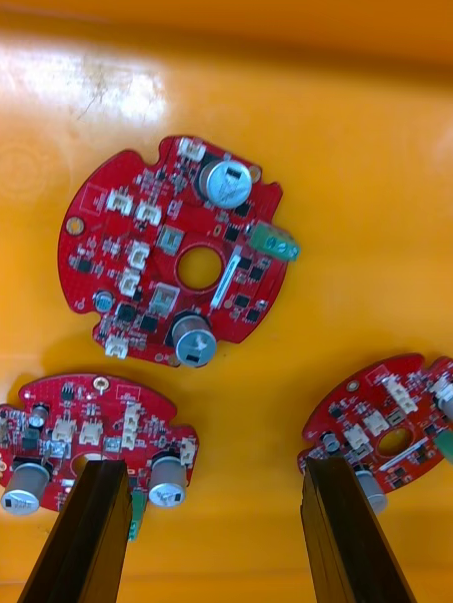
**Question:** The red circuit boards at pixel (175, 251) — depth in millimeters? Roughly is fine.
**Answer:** 152

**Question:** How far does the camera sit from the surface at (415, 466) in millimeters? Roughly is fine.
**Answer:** 212

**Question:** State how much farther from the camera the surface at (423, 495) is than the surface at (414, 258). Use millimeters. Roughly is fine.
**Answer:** 49

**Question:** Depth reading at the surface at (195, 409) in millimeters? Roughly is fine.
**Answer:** 189

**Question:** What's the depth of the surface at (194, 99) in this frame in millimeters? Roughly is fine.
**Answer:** 143

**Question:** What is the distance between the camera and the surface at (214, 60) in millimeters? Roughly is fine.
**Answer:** 139

